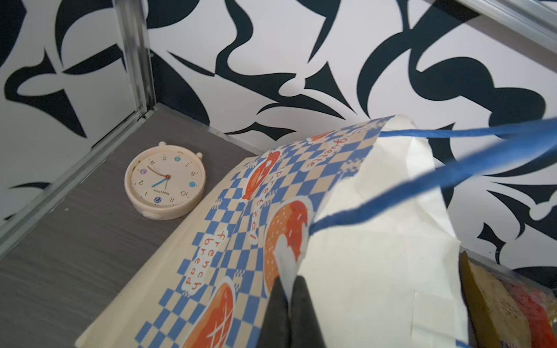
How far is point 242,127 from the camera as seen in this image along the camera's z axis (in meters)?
0.539

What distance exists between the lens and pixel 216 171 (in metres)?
0.479

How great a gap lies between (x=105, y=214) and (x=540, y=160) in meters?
0.760

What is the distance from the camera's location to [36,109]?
1.141ft

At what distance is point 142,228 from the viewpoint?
386 mm

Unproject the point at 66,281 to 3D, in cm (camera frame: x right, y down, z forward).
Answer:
(-28.6, 13.5, 32.8)

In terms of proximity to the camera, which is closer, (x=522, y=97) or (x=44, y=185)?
(x=522, y=97)

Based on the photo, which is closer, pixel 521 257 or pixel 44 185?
pixel 44 185

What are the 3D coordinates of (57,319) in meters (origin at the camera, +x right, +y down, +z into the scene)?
(-0.277, 0.169, 0.307)

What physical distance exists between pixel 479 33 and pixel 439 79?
71mm

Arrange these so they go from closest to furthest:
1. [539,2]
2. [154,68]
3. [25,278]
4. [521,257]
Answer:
[539,2]
[25,278]
[154,68]
[521,257]

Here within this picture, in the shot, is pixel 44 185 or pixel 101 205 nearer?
pixel 101 205

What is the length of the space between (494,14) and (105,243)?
601 millimetres

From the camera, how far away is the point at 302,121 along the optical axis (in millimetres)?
482

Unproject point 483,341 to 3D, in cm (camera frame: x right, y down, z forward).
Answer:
(39.6, 30.1, 44.2)

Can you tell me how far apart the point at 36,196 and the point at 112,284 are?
228 millimetres

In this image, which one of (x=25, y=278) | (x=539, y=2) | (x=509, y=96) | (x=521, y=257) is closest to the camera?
(x=539, y=2)

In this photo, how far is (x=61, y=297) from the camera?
318 millimetres

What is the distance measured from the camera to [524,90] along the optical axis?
1.076 ft

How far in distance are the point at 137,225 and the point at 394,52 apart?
1.603 ft

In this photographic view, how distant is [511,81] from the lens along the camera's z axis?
0.324 m

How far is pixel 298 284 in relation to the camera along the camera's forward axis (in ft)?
0.286

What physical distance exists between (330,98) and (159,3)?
344mm
